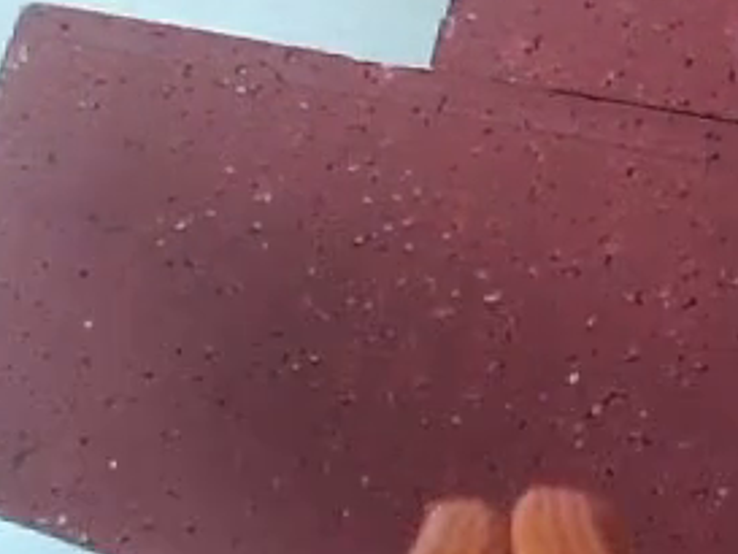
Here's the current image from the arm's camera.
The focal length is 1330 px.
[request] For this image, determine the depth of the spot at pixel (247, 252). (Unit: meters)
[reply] About 0.304 meters
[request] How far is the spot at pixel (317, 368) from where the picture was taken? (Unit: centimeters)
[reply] About 29.0 centimeters
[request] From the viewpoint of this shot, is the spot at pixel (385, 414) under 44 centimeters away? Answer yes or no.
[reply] Yes
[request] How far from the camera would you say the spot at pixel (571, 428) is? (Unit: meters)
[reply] About 0.261 meters
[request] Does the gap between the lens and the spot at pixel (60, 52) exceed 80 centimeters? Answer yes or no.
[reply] No
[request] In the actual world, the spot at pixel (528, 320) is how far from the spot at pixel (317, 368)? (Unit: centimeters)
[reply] About 4.9 centimeters
